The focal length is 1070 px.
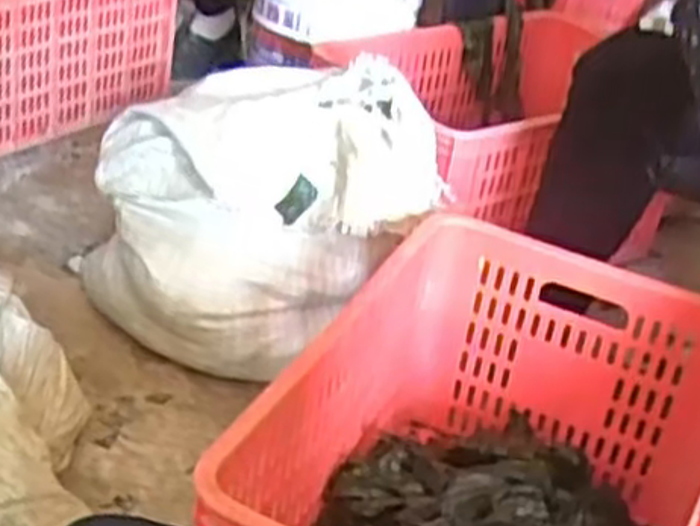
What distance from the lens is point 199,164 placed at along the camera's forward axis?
117.1cm

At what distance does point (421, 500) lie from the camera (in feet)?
3.097

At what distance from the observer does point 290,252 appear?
115.5cm

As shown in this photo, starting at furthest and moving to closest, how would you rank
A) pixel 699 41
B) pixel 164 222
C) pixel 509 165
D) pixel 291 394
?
pixel 509 165 → pixel 164 222 → pixel 699 41 → pixel 291 394

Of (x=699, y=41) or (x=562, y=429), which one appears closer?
(x=699, y=41)

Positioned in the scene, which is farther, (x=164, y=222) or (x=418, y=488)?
(x=164, y=222)

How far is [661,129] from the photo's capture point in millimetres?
1150

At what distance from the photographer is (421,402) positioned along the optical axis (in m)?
1.168

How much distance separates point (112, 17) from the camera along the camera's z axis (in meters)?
1.638

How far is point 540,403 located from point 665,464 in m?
0.129

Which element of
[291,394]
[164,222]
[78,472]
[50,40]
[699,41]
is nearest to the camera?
[291,394]

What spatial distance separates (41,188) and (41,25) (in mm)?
249

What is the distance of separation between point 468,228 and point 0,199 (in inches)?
28.93

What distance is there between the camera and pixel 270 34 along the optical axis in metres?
1.631

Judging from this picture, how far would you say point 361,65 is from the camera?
49.69 inches

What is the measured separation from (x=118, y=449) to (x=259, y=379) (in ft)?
0.585

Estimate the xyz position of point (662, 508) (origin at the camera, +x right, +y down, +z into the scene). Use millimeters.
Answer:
(304, 239, 1098)

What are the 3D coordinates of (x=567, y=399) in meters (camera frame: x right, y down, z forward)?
(0.214, 0.134, 1.098)

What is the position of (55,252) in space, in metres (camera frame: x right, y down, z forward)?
(-0.388, -0.014, 1.388)

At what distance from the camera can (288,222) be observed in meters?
1.164

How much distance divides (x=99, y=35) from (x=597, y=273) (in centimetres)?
92.4

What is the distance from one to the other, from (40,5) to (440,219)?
78.6cm

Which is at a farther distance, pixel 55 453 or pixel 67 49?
pixel 67 49
